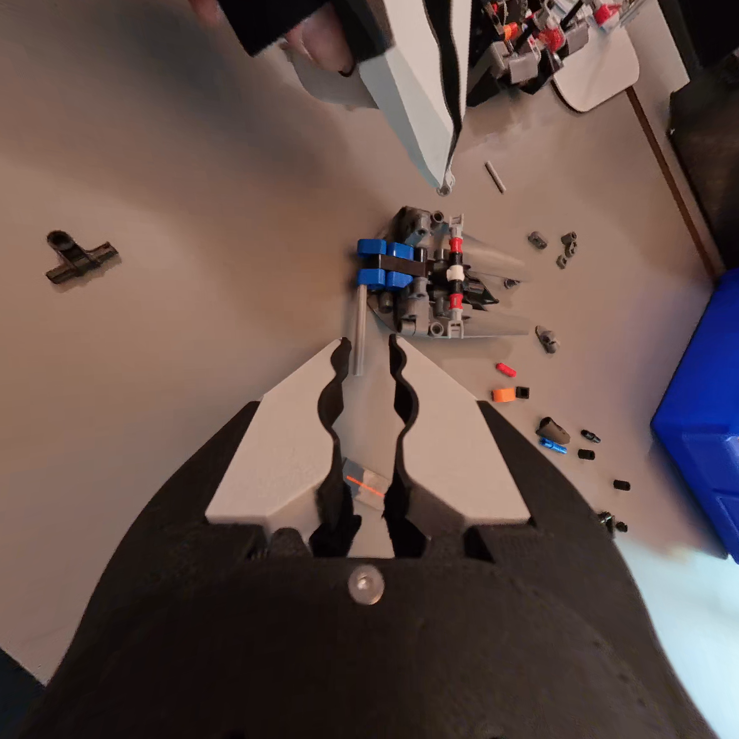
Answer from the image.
<question>Quick one: depth of the spot at pixel (5, 471) in millimeters?</question>
<answer>106mm</answer>
<question>What is the distance between the spot at pixel (176, 397) and the spot at pixel (5, 471), measured point to point in millimeters?</question>
<answer>55mm</answer>
<question>Would the spot at pixel (366, 551) be farther from the viewpoint than the spot at pixel (176, 397)?</question>
<answer>yes</answer>
<question>The spot at pixel (517, 13) and the spot at pixel (373, 226): which is further from the camera?</question>
<answer>the spot at pixel (517, 13)</answer>
<question>the spot at pixel (738, 610) vs the spot at pixel (162, 574), which is further away</question>
<answer>the spot at pixel (738, 610)</answer>
